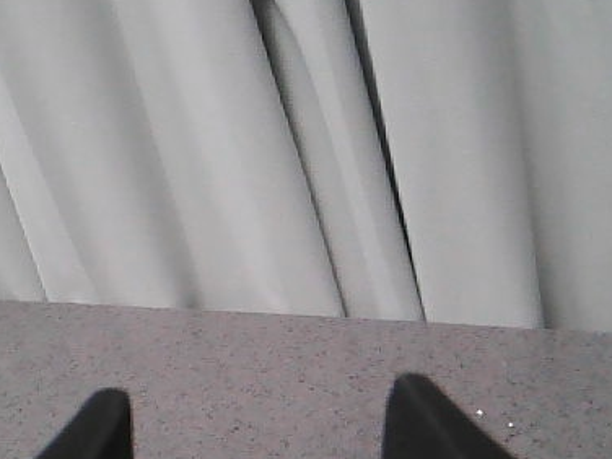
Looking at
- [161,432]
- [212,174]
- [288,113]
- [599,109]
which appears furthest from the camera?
[212,174]

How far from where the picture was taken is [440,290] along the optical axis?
0.659 m

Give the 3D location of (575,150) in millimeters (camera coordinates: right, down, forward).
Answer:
(194, -57, 591)

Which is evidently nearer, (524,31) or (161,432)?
(524,31)

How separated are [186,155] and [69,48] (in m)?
0.141

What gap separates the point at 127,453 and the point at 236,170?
59.7 cm

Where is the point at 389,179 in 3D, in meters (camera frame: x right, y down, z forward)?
(0.067, -0.040, 0.642)

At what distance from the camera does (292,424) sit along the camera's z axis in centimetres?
59.4

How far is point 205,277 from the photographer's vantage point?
0.793m

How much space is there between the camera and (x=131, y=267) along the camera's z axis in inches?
31.50

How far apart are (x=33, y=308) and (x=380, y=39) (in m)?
0.516

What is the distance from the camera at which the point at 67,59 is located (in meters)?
0.706

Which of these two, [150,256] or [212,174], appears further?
[150,256]

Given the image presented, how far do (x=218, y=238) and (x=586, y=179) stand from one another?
33.4cm

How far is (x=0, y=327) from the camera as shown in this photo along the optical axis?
0.845 metres

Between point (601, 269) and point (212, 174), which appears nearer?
point (601, 269)

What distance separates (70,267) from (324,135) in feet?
1.123

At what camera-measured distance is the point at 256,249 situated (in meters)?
0.728

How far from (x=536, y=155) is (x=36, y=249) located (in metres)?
0.525

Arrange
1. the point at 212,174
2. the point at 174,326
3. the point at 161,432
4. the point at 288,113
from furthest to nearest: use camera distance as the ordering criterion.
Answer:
the point at 174,326 → the point at 212,174 → the point at 288,113 → the point at 161,432

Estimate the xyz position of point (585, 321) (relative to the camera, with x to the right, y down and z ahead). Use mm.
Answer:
(217, 72, 639)

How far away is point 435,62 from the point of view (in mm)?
570

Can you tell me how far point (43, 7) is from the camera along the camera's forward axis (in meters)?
0.686
